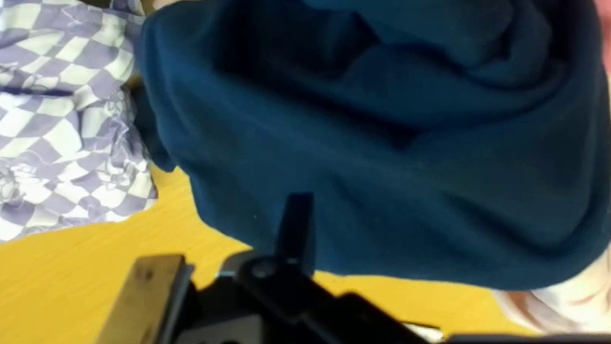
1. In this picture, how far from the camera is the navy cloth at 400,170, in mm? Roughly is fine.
Looks like 159 millimeters.
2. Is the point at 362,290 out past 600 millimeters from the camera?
No
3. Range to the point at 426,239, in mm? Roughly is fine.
Its depth is about 177 millimeters.
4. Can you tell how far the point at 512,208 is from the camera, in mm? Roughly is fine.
Somewhere near 160 millimeters.
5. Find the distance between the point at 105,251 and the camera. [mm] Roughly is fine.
The point at 105,251 sits about 407 millimeters away.
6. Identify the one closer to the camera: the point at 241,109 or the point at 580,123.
It looks like the point at 580,123 is nearer.
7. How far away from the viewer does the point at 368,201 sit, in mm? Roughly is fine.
The camera is 178 millimeters from the point at 368,201.
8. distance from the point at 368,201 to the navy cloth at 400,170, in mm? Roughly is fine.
My estimate is 23 millimeters.
